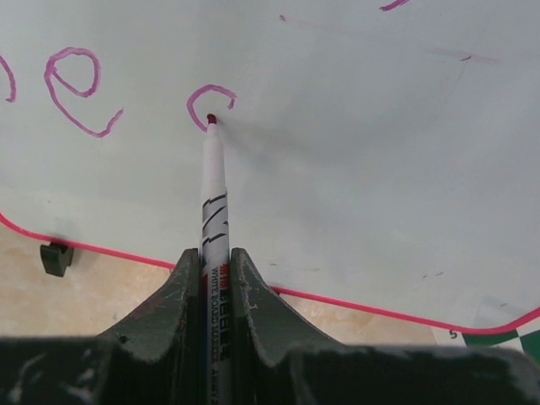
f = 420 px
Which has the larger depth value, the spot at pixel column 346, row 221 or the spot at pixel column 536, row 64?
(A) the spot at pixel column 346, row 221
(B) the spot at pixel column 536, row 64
A

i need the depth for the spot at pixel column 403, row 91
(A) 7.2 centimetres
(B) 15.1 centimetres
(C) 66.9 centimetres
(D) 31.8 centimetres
B

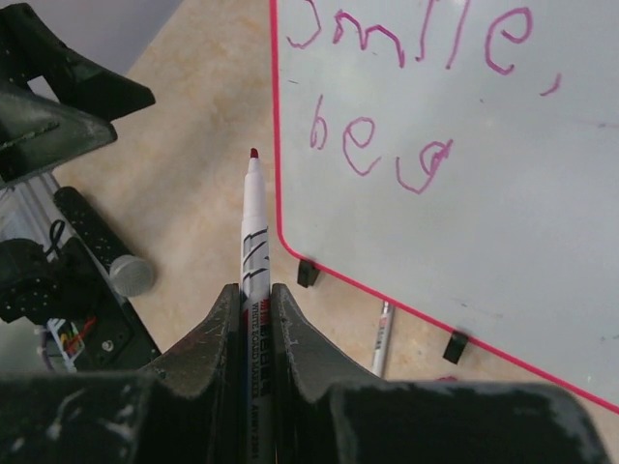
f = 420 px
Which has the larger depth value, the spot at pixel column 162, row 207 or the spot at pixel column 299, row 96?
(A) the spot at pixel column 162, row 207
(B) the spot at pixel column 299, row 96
A

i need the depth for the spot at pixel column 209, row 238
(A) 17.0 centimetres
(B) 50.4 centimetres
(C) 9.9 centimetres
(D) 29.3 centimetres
B

